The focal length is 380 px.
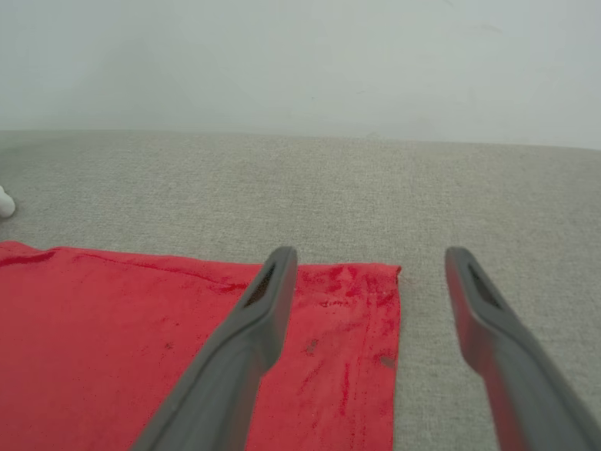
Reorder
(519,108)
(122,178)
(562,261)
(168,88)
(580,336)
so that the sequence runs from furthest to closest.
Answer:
1. (168,88)
2. (519,108)
3. (122,178)
4. (562,261)
5. (580,336)

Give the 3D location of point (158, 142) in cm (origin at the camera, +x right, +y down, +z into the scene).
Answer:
(-14.2, -8.5, 41.4)

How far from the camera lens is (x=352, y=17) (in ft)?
1.582

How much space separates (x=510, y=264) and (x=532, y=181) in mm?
115

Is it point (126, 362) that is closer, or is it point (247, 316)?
point (247, 316)

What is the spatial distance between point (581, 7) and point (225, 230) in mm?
491

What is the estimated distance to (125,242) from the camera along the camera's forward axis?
0.275 meters

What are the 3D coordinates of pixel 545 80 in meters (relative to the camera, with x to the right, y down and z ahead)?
(0.328, -0.198, 0.462)

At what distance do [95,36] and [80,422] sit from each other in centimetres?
57.5

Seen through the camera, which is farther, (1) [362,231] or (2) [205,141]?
(2) [205,141]

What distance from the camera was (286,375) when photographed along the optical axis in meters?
0.183

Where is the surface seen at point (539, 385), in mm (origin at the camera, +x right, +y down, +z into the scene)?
(42, 28, 60)

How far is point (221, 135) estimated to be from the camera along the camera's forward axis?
420mm

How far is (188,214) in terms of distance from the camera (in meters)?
0.292

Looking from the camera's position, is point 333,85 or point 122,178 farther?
point 333,85

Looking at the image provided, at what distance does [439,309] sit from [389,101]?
40.5cm

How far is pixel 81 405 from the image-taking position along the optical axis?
7.26 inches

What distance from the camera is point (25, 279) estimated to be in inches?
9.97

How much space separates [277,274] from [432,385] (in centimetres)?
11.9

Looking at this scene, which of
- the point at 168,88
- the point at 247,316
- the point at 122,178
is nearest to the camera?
the point at 247,316

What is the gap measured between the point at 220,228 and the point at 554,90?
482 millimetres

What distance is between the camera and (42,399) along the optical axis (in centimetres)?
19.0

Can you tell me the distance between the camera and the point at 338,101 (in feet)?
1.819
